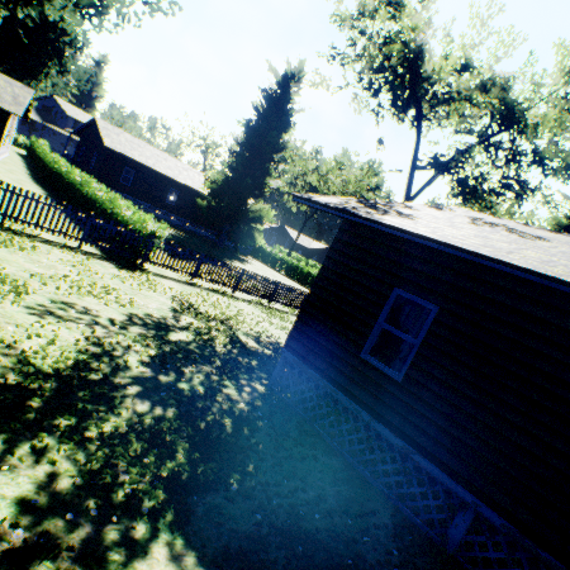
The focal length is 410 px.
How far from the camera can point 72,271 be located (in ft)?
39.2

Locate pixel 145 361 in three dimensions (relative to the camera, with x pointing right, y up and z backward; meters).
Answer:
(-2.90, -1.59, -8.27)

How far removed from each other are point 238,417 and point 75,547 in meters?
4.19

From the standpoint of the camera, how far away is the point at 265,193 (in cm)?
4268

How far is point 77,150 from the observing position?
4430 cm

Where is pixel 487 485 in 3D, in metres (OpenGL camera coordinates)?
(3.15, -3.14, -6.28)

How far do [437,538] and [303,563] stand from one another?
9.88ft

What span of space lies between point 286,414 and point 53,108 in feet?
299

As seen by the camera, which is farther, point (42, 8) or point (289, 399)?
point (42, 8)

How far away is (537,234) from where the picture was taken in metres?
9.71

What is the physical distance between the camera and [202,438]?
6.37m

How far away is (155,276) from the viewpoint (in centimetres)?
1620

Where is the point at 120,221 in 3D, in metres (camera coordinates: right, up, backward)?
(-7.39, 2.85, -18.17)

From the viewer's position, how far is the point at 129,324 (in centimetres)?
988

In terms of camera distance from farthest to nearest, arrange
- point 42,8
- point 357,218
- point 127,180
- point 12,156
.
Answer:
point 127,180 → point 12,156 → point 42,8 → point 357,218

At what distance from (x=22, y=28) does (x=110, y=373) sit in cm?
4878

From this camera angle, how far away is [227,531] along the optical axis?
478 centimetres

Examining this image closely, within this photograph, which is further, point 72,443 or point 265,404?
point 265,404

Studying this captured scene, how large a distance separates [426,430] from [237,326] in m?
8.56

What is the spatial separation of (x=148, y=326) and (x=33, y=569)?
7.31m

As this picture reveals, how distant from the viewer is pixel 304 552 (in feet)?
16.3

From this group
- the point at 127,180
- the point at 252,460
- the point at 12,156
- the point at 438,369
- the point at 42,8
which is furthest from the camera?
the point at 127,180

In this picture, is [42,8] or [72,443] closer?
[72,443]
